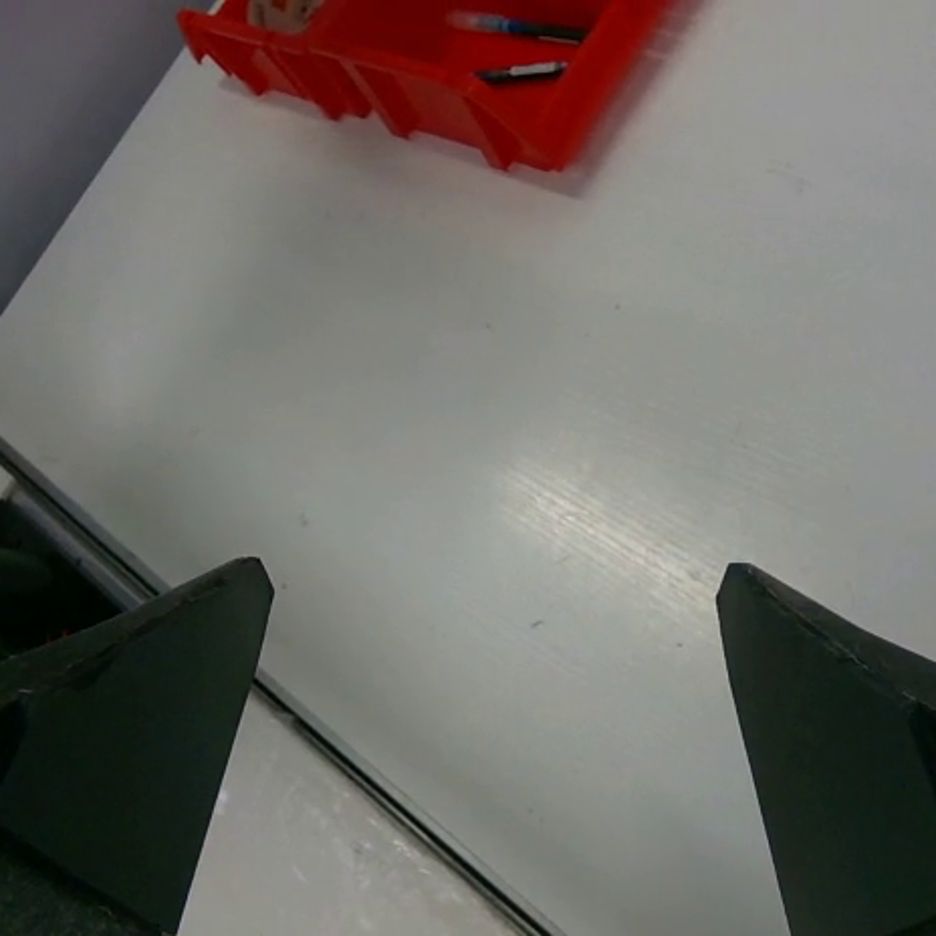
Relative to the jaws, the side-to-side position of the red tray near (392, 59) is 7.0 cm to the left.
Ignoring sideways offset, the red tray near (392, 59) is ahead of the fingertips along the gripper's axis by 39.3 cm.
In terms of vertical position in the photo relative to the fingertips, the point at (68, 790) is further down.
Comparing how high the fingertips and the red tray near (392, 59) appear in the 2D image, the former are lower.
